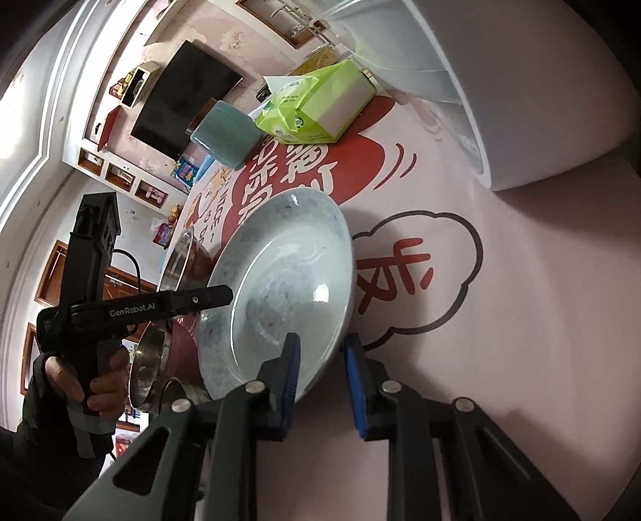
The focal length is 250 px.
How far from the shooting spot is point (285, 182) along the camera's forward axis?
269 mm

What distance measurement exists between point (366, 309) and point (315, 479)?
0.114 meters

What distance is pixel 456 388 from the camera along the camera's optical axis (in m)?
0.091

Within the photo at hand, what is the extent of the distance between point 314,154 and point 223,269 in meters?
0.159

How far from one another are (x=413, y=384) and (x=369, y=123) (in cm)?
22.9

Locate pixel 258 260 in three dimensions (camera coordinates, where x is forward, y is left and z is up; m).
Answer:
(0.219, 0.058, 0.015)

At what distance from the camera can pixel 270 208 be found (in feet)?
0.668

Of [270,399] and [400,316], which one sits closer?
[270,399]

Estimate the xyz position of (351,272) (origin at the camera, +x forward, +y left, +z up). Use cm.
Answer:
(11.9, -1.4, 0.2)

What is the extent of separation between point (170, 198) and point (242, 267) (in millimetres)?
2760

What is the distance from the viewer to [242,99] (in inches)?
61.87

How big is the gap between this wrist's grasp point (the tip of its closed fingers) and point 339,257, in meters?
0.056

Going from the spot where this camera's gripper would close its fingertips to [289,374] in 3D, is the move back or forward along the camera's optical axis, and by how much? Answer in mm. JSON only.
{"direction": "back", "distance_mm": 39}

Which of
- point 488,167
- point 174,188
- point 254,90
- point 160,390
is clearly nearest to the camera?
point 488,167

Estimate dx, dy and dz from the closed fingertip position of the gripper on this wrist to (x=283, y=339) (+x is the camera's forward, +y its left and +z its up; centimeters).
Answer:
(3.6, 2.8, -0.7)

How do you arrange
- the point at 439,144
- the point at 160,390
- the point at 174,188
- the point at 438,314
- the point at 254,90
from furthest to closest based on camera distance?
the point at 174,188 → the point at 254,90 → the point at 160,390 → the point at 439,144 → the point at 438,314

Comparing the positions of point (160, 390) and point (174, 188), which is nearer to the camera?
point (160, 390)

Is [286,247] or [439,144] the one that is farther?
[286,247]

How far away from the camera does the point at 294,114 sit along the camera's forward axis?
0.704 feet

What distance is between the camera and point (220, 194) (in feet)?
1.467

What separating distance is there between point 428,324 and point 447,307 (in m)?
0.013

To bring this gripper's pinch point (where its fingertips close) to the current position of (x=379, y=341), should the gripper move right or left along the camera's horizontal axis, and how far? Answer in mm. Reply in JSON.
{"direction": "right", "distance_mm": 30}

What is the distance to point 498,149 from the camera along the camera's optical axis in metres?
0.062

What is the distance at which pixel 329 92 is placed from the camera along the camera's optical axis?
0.638 ft

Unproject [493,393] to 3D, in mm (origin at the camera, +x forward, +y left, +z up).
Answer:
(79, -75, -51)

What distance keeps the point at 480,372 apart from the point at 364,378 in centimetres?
5.5

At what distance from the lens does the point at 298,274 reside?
0.180 metres
